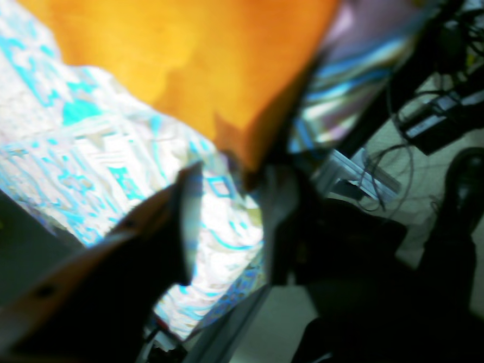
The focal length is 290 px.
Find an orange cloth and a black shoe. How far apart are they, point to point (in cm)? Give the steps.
Orange cloth: at (209, 57), depth ≈ 9.9 cm
Black shoe: at (472, 177), depth ≈ 71.5 cm
Gap in the image plane ≈ 57.4 cm
Depth gap = 71.5 - 9.9 = 61.6 cm
Straight-line distance = √(gap in the image plane² + depth gap²) = √(57.4² + 61.6²) = 84.2 cm
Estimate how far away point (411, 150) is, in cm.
81.7
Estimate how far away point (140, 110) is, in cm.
14.2
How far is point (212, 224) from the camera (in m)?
0.167
